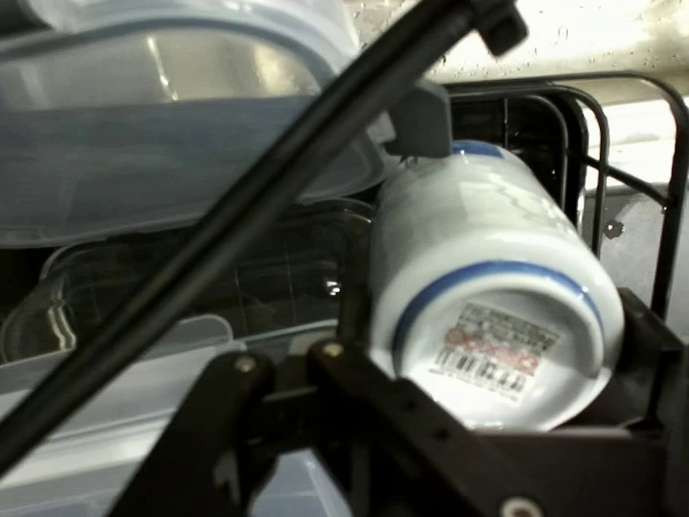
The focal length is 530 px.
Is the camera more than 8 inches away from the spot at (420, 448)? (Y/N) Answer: N
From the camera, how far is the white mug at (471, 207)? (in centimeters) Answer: 14.6 centimeters
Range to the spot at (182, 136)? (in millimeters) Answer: 171 millimeters
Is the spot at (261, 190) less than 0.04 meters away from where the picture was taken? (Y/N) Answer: N
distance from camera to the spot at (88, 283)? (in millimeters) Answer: 289 millimeters
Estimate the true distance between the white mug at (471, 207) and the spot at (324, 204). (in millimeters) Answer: 117 millimeters
